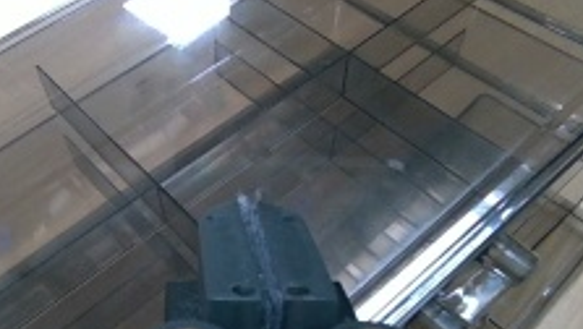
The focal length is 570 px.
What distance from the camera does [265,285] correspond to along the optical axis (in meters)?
0.08

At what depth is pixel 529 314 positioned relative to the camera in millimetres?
226

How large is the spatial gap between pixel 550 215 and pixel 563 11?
0.284 ft

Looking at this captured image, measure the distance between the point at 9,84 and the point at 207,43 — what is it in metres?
0.08

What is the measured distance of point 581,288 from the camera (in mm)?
235

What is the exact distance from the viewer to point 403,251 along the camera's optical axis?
0.399 ft

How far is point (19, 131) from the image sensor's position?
17.4 centimetres

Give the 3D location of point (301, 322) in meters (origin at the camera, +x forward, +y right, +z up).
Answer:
(0.080, 0.001, -0.022)

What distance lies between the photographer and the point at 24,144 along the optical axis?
177 mm

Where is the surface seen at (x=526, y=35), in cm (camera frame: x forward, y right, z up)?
(21.8, 7.9, 4.4)

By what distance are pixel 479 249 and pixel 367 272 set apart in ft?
0.08

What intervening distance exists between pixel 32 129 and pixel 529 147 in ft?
0.47

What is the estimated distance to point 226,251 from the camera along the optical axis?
9.0 cm

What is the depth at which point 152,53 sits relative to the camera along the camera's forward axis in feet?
0.65

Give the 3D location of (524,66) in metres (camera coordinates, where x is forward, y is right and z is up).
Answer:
(0.225, 0.081, 0.034)

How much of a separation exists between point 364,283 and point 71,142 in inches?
4.76

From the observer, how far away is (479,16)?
0.747 ft
